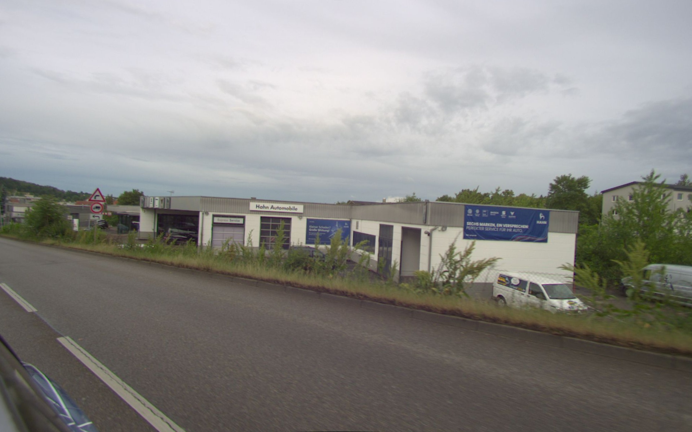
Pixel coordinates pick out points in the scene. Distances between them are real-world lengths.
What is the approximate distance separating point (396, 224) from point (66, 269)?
19000 millimetres

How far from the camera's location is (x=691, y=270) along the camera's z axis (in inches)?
859

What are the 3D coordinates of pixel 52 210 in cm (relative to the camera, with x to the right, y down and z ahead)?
(-2237, -34, 2792)

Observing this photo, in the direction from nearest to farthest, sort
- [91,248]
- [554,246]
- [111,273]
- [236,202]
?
1. [111,273]
2. [91,248]
3. [554,246]
4. [236,202]

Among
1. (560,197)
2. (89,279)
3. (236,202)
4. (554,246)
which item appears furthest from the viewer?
(560,197)

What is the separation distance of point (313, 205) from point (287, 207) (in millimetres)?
2661

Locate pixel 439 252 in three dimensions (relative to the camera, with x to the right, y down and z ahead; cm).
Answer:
(578, 213, 2092)

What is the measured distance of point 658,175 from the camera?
2704cm

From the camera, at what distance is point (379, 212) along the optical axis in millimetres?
29095

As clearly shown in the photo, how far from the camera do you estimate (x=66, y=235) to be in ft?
76.3

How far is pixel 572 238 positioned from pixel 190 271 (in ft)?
75.7

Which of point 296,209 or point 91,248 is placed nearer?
point 91,248

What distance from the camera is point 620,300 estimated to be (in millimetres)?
24093

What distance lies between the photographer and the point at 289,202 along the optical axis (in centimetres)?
3598

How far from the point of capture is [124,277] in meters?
9.63

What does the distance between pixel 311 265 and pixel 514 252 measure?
17118mm

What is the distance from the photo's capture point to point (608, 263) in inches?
1223

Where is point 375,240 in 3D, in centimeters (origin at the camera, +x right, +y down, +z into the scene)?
(289, 207, 2974)

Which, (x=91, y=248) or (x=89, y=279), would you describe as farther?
(x=91, y=248)

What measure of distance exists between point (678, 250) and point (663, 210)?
326cm

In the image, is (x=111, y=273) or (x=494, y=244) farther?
(x=494, y=244)

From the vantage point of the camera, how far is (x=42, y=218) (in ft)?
92.7

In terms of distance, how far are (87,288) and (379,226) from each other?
2292 centimetres
